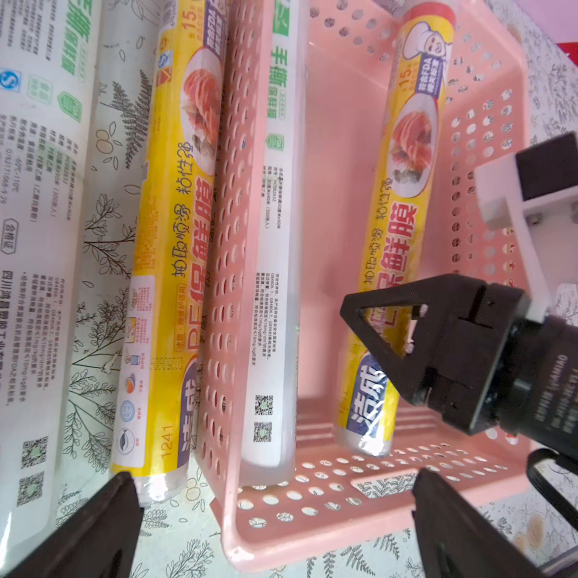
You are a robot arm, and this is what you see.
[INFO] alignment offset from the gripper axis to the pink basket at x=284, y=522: 0.001 m to the right; 0.068 m down
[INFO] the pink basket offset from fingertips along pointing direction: 0.029 m
